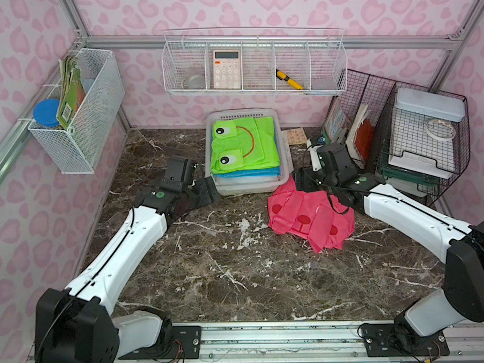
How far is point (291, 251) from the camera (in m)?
0.903
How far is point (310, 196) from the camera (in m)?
1.001
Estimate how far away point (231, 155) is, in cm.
99.9
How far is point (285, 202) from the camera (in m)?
0.981
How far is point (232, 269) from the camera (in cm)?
87.0
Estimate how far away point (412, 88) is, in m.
1.017
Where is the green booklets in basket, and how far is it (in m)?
(73, 89), 0.743 m
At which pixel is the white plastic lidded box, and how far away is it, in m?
(418, 142), 0.898 m
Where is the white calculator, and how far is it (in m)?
(226, 72), 0.959 m
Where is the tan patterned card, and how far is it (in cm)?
(295, 136), 119.1 cm
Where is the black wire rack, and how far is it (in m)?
(417, 136), 0.914 m
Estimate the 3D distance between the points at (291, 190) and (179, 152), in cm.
45.8
